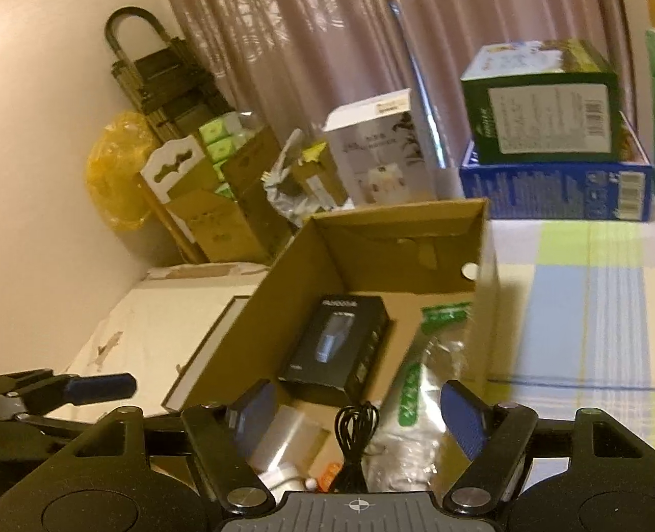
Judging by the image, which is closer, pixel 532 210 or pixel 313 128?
pixel 532 210

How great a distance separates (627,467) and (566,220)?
0.52 m

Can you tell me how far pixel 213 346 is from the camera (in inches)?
34.42

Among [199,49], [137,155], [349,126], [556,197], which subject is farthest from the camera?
[199,49]

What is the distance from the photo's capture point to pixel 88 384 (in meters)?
0.21

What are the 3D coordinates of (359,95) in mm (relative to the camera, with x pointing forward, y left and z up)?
(1543, -128, 748)

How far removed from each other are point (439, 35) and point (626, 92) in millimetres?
742

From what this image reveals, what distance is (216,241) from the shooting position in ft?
4.29

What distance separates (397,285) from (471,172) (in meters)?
0.19

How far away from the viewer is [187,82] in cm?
169.3

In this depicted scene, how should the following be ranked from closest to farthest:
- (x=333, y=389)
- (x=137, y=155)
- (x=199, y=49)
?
(x=333, y=389) → (x=137, y=155) → (x=199, y=49)

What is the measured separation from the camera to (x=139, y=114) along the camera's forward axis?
4.603 feet

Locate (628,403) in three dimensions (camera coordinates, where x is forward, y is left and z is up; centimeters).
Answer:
(24.9, -27.3, -12.1)

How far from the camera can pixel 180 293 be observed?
1.35m

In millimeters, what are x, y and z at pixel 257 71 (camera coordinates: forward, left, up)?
(1644, 352, 941)

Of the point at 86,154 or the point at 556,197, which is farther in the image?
the point at 86,154

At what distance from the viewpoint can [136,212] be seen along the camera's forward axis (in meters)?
1.40

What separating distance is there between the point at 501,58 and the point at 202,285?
117.0 cm

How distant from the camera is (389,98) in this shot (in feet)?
1.82

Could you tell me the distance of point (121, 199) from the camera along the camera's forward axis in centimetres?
135.1

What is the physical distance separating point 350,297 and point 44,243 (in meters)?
1.43

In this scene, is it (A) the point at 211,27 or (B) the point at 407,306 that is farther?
(A) the point at 211,27

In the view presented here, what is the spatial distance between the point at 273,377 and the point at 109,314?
1435mm
